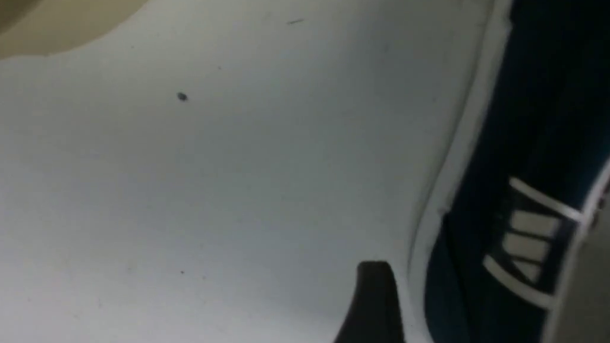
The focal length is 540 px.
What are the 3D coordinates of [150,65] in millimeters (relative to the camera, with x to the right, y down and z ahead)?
(-45, -31, 158)

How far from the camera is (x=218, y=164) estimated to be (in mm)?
168

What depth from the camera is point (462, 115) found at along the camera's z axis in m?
0.16

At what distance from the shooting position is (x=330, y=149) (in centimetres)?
16.7

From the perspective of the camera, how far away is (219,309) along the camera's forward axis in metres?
0.18

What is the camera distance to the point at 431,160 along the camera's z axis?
168 millimetres

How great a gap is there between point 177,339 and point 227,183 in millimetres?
62

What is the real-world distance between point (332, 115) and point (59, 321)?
4.67 inches

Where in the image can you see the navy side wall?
(519,151)

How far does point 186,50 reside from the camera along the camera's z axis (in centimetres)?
15.7

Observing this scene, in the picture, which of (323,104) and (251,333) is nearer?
(323,104)

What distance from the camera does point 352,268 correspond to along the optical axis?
0.590ft

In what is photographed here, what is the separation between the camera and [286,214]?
0.569 ft

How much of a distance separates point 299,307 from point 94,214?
0.245 ft

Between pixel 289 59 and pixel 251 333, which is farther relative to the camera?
pixel 251 333

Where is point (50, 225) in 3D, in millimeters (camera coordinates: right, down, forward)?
(-83, 18, 174)

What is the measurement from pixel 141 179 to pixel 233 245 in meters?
0.04
